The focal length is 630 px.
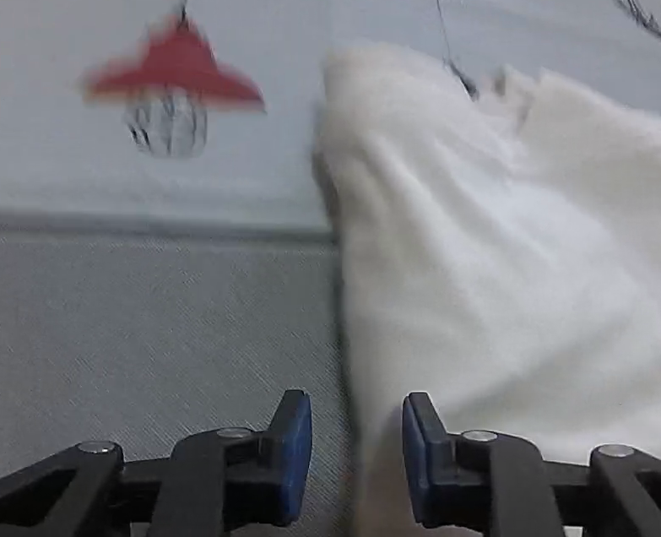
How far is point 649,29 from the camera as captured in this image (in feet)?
1.17

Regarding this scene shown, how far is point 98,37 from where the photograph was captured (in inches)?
9.90

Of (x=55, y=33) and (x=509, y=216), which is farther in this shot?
(x=55, y=33)

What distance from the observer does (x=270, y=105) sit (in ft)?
0.84

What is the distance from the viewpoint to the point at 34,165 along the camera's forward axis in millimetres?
222

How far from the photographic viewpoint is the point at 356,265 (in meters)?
0.19

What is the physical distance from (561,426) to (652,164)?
0.393 feet

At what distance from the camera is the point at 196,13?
0.882ft

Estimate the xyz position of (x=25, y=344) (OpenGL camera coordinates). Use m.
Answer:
(-0.105, -0.026, -0.197)

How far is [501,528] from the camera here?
7.1cm

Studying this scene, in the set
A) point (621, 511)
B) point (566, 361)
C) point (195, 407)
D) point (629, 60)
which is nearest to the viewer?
point (621, 511)

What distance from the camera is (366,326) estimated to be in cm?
18.1

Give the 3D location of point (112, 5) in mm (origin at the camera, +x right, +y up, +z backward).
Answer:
(-102, 120, -260)

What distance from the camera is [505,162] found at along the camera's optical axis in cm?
20.9

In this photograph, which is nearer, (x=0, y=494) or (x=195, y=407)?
(x=0, y=494)

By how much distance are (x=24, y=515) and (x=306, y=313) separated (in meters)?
0.15

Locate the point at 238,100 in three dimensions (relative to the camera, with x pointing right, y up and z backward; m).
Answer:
(-0.039, 0.070, -0.255)

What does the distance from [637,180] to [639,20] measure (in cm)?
20.6

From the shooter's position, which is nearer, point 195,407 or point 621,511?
point 621,511

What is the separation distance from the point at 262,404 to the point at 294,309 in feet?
0.12

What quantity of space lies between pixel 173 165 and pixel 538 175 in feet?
0.45

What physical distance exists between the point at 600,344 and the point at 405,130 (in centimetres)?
9.2

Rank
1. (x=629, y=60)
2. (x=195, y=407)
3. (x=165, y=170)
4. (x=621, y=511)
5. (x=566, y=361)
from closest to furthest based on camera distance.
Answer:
(x=621, y=511), (x=566, y=361), (x=195, y=407), (x=165, y=170), (x=629, y=60)
